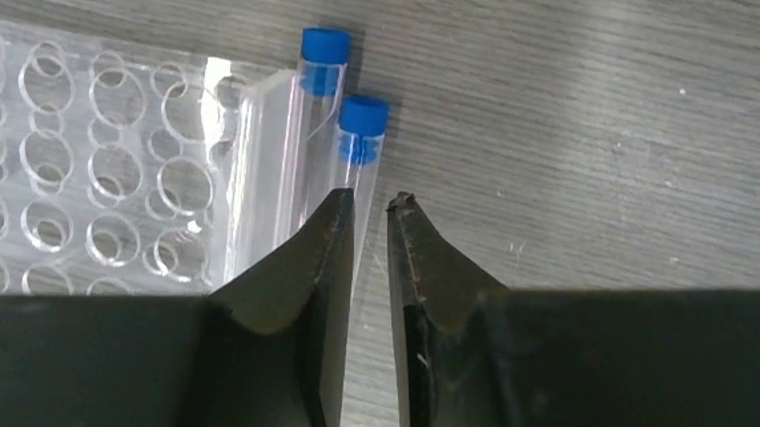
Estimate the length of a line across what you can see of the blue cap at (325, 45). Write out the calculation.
Actual span ≈ 1.3 cm
Edge pixels: (301, 45), (349, 45)
Span in the image = 349 − 301 = 48 px
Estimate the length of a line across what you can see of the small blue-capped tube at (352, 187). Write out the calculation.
Actual span ≈ 1.3 cm
Edge pixels: (330, 183), (372, 191)
Span in the image = √((372 − 330)² + (191 − 183)²) = 43 px
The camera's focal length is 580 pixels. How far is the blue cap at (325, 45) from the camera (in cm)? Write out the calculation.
Depth = focal length × actual span ÷ span in the image = 580 × 1.3 ÷ 48 = 15.7 cm
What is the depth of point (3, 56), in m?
0.172
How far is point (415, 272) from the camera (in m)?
0.091
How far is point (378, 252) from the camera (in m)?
0.176
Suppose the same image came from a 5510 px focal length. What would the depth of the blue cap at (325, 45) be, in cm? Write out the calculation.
Depth = focal length × actual span ÷ span in the image = 5510 × 1.3 ÷ 48 = 149.2 cm
